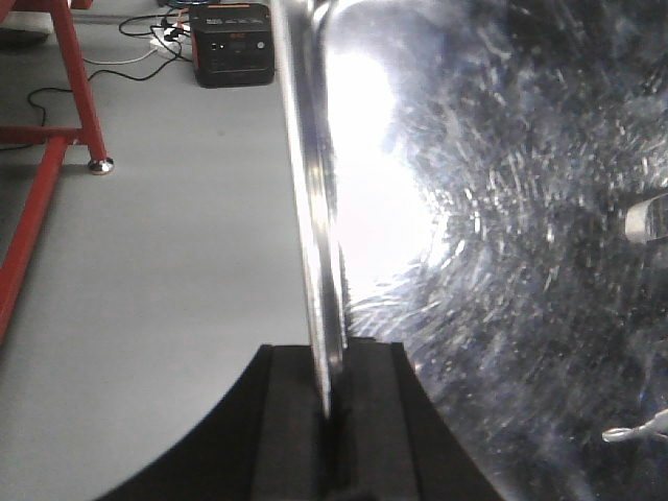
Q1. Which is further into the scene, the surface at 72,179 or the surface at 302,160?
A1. The surface at 72,179.

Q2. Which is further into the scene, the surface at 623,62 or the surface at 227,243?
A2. The surface at 227,243.

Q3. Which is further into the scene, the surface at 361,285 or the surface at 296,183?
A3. The surface at 361,285.

